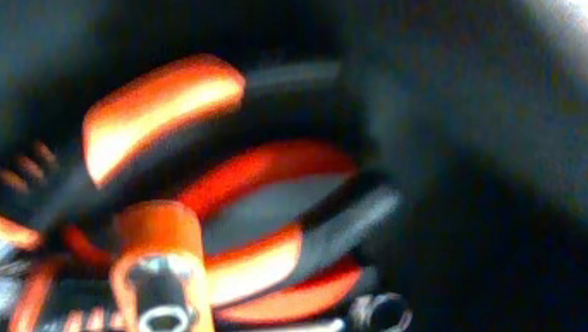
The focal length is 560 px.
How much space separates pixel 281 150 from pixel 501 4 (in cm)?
7.6

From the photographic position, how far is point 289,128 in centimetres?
14.8

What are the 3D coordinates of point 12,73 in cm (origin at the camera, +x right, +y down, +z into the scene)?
(-6.3, -2.1, 11.8)

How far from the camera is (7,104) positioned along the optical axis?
0.393 ft

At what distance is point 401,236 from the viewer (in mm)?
174

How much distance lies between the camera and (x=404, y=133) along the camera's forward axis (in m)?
0.162

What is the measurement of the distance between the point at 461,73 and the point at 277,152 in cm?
5.0

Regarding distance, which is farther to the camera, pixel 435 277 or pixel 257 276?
pixel 435 277

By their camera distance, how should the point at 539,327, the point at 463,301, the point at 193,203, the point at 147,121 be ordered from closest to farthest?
the point at 147,121
the point at 193,203
the point at 539,327
the point at 463,301

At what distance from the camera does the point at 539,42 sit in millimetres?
82

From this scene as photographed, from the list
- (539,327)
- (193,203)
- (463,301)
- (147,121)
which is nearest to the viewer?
(147,121)

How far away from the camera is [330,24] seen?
0.143 m

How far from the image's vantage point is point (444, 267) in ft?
0.602

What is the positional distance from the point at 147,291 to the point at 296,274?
0.149ft

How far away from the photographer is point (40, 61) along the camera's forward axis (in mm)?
120

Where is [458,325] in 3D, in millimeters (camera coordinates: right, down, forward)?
(52, 52, 187)

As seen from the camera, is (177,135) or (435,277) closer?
(177,135)

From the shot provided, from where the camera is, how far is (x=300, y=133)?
0.491ft

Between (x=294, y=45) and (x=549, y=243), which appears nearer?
(x=294, y=45)

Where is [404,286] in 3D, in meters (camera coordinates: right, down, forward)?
(0.034, 0.038, 0.180)

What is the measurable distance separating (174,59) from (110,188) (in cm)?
3.5

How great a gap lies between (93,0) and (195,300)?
0.235 ft

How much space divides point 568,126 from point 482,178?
0.239 feet
